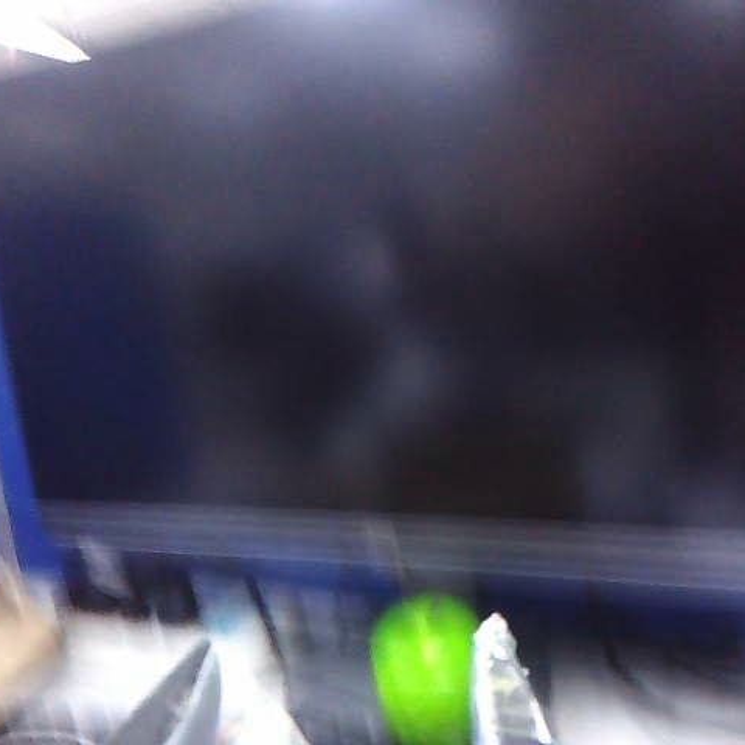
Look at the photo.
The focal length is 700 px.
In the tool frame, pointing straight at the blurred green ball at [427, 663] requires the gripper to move down.
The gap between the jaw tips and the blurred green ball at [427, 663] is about 39 cm.
